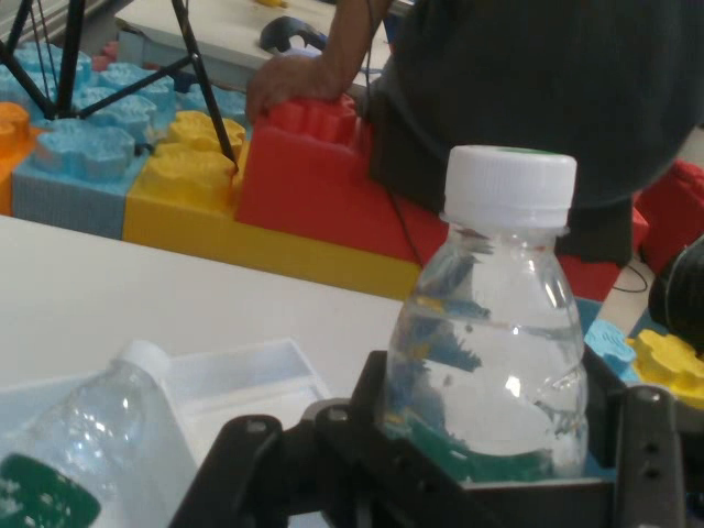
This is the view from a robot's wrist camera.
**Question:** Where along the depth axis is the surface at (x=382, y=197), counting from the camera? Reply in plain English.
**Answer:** Roughly 94.5 cm from the viewpoint.

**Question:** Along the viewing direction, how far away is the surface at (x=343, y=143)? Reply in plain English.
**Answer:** Depth: 92.5 cm.

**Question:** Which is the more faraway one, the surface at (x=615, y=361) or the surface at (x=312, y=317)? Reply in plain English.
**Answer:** The surface at (x=615, y=361) is farther.

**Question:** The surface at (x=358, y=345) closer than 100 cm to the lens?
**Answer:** Yes.

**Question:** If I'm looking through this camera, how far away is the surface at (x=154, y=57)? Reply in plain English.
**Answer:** Maybe 133.1 cm.

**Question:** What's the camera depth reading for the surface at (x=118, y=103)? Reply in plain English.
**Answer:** 107.2 cm from the camera.

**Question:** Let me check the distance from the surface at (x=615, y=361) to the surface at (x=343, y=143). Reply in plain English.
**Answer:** That's roughly 63.4 cm.

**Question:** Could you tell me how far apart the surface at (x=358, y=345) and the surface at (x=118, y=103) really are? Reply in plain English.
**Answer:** Estimated: 66.5 cm.

